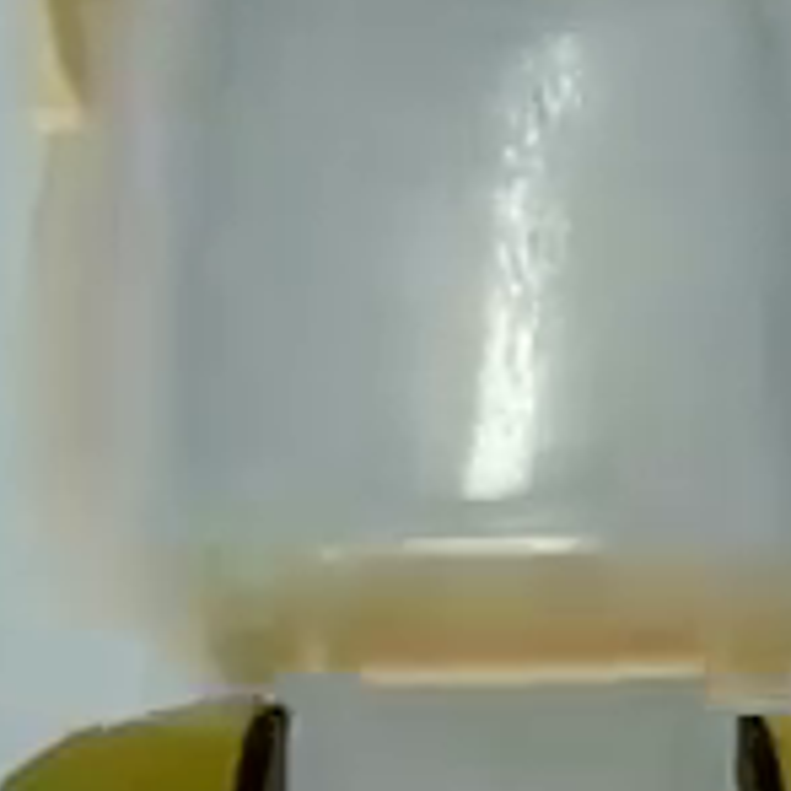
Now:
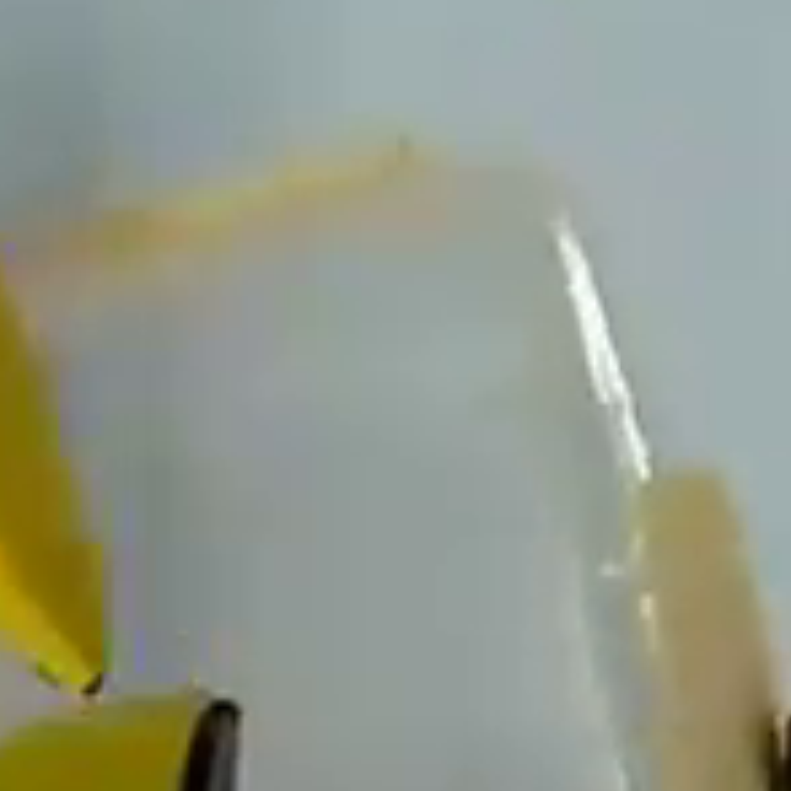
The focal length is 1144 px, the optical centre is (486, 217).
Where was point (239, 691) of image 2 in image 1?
out of view
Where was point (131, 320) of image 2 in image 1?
out of view
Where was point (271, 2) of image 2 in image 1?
out of view
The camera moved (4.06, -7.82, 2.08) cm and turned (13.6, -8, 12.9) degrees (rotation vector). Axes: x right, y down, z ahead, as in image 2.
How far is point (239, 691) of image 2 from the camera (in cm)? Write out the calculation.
Same point in image 1: out of view, so can't triangulate
Depth ≈ 20.3 cm
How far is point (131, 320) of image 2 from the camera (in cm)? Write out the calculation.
Same point in image 1: out of view, so can't triangulate
Depth ≈ 25.2 cm
